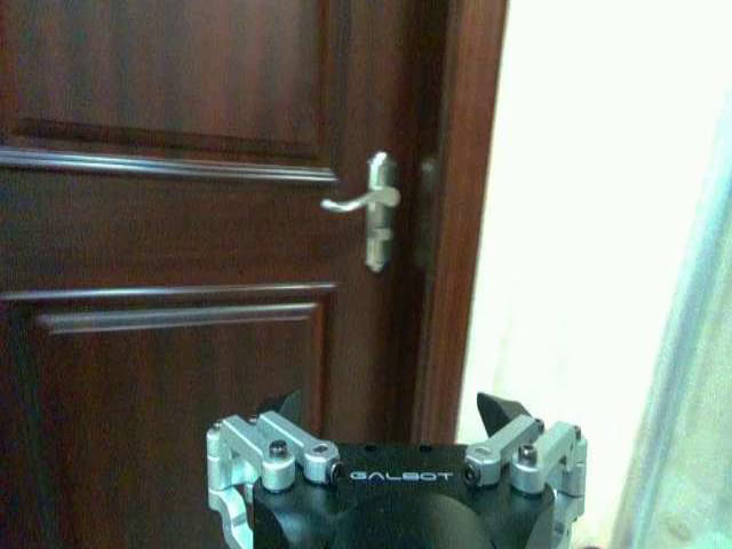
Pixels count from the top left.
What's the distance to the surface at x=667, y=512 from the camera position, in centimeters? ~82.2 centimeters
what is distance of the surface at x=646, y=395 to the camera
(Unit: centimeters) ~82.0 centimeters
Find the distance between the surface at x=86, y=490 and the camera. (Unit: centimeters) ~61.0 centimeters
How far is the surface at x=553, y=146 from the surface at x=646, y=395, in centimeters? ~51.3 centimeters
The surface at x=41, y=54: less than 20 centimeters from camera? No
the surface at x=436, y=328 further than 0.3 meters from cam Yes
